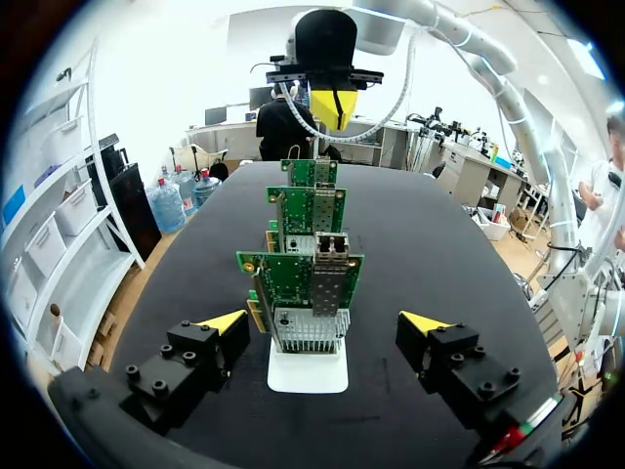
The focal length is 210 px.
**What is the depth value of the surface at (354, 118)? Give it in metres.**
2.277 m

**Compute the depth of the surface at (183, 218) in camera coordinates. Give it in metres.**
1.535 m

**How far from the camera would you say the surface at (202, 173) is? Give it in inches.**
54.3 in

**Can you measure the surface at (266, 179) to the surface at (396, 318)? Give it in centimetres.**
47.6 cm

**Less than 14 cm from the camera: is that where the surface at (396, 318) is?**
No

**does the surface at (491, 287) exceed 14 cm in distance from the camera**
Yes

